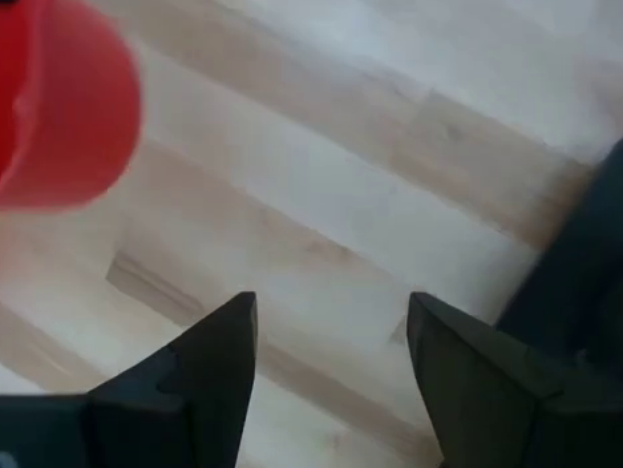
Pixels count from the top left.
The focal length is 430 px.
**Depth estimate for the table at (395, 169), please. (in centimetres) No need to be exact. Number only.**
21

**What distance is point (343, 149) from the camera at? (in centimetres) No need to be exact. Number only.**
22

**Check whether the distance from the camera to point (522, 415) exceeds 10cm.**
no

**What's the as-the-crow-flies distance from point (172, 287) to the table at (395, 169)? (in centimetres) No need to be exact. Number only.**
14

